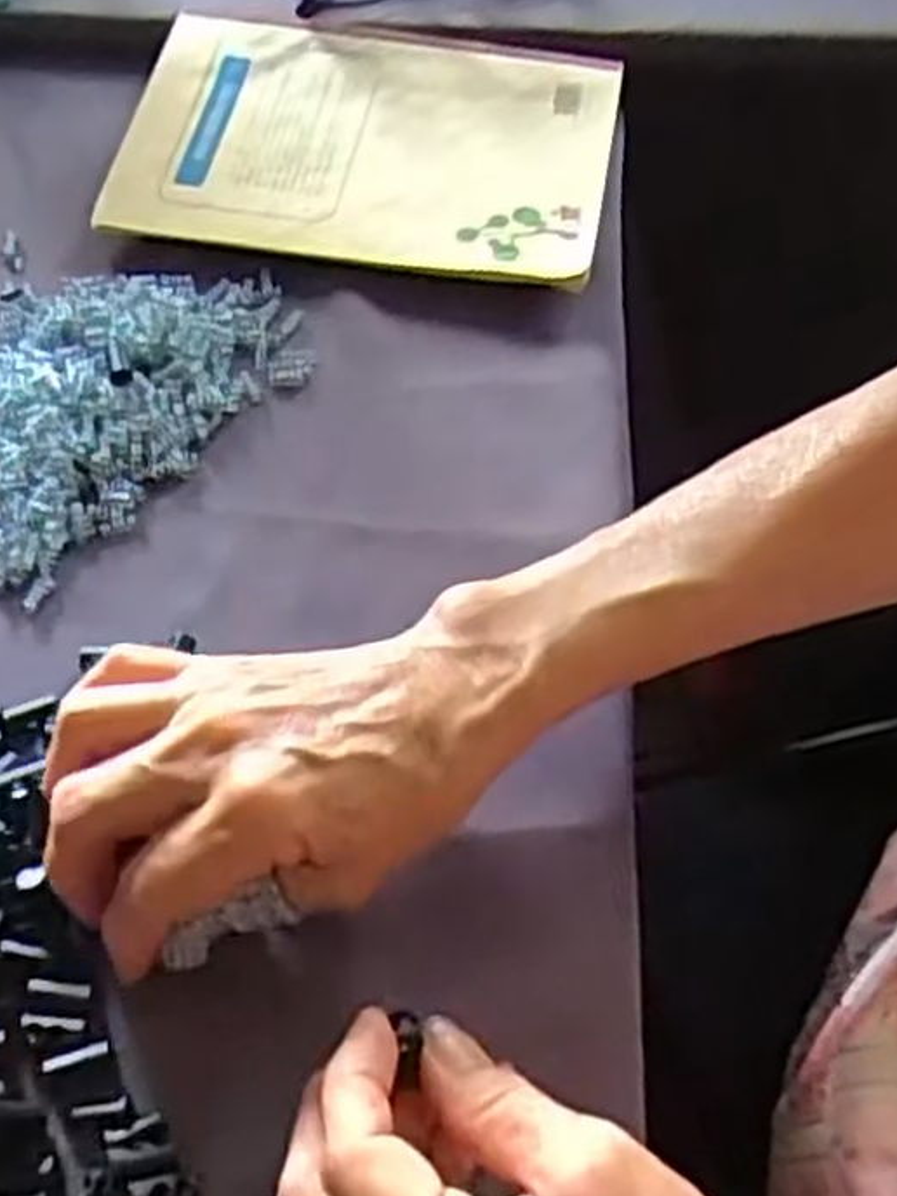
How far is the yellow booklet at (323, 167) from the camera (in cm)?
55.2
